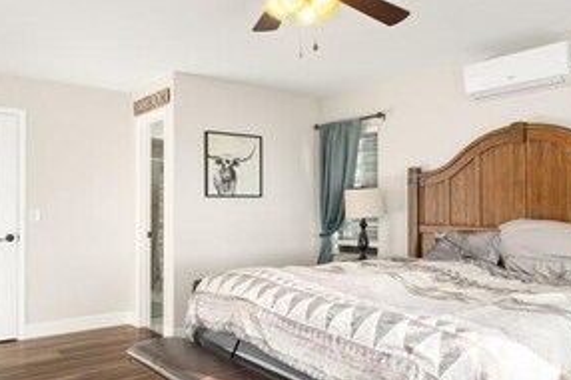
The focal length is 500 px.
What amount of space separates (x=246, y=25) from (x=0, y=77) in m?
2.78

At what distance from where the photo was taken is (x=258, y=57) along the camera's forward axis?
4168 mm

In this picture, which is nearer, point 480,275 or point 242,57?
point 480,275

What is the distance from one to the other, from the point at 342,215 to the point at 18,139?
3174 millimetres

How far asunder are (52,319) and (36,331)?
163mm

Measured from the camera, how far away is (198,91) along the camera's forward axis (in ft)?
15.7

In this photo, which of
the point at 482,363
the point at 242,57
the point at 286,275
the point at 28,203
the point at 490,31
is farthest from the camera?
the point at 28,203

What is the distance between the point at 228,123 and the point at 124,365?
231 cm

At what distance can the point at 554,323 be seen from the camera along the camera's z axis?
186cm

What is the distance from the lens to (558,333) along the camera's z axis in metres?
1.80

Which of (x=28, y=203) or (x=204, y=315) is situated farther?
(x=28, y=203)

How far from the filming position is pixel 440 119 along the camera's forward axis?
14.1 ft

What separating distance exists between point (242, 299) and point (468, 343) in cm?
139

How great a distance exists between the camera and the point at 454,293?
2580 mm

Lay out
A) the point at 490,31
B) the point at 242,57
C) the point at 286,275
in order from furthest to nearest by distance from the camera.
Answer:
the point at 242,57
the point at 490,31
the point at 286,275

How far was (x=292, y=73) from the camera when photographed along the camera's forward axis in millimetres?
4657

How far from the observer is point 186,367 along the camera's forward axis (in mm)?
2607

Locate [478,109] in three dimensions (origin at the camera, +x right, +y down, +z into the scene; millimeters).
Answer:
(1605, -659, 3978)

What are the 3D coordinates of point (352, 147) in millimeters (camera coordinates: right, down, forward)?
(718, -429, 5064)

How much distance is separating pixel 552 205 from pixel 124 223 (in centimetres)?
420

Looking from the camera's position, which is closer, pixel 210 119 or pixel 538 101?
pixel 538 101

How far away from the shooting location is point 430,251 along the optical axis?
13.2 feet

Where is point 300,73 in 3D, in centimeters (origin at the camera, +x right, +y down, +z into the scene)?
(18, -106, 465)
